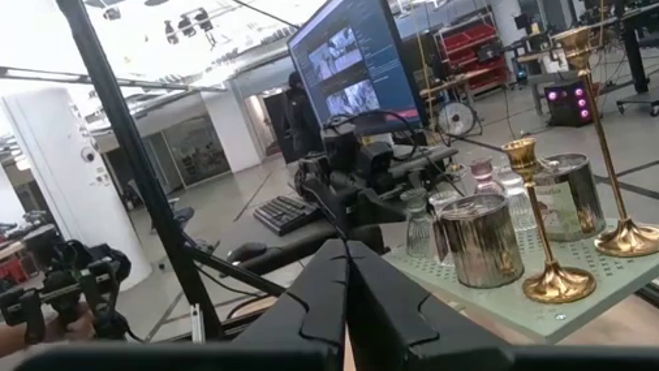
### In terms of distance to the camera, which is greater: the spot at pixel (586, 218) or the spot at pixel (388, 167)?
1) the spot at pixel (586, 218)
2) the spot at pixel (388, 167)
2

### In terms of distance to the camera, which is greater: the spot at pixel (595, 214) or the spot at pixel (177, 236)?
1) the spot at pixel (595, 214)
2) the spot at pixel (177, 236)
2

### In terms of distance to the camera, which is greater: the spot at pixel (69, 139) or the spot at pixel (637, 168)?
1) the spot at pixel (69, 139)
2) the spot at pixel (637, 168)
1

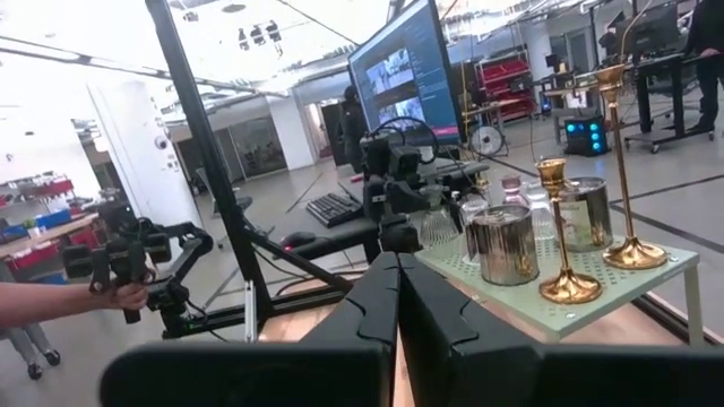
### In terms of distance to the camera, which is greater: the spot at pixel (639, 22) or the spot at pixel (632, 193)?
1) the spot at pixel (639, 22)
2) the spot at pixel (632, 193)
1

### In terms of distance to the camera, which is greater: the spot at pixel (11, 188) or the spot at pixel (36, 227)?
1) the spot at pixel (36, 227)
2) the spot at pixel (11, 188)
2

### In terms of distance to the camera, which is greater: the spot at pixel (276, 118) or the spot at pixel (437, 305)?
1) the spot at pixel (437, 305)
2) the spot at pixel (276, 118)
2

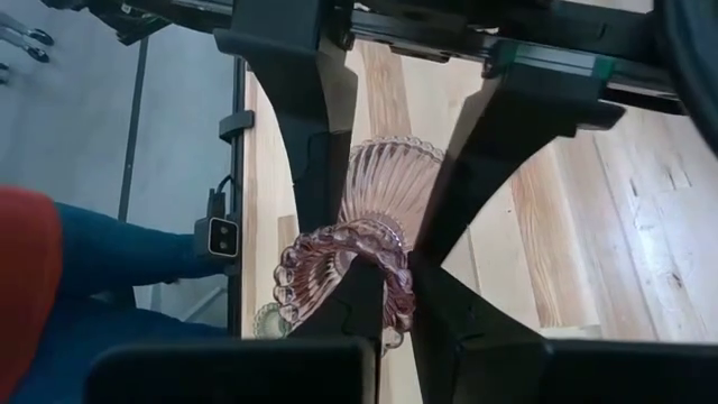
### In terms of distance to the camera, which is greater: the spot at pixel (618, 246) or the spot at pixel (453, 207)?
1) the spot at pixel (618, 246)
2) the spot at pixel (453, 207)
1

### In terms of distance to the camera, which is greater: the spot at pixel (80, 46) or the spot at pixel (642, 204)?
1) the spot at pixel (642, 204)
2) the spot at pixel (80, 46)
2

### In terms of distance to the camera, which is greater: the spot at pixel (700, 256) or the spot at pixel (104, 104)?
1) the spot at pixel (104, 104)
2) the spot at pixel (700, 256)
1

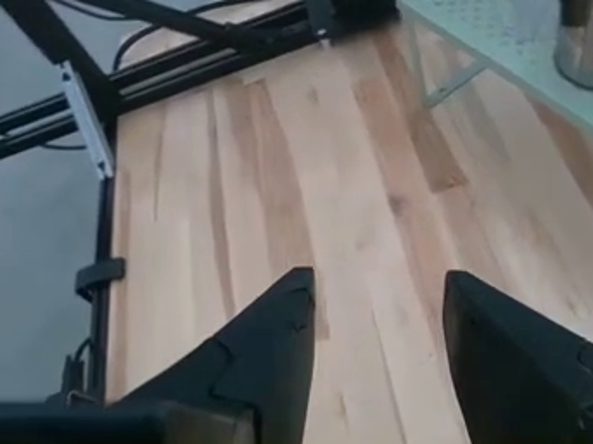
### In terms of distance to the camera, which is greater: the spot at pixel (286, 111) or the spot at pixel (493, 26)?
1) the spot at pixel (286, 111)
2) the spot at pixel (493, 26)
1

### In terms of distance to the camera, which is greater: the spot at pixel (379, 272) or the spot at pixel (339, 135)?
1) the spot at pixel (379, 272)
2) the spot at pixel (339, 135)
2

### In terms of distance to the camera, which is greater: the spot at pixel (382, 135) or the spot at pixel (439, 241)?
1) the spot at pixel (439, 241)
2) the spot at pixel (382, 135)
2

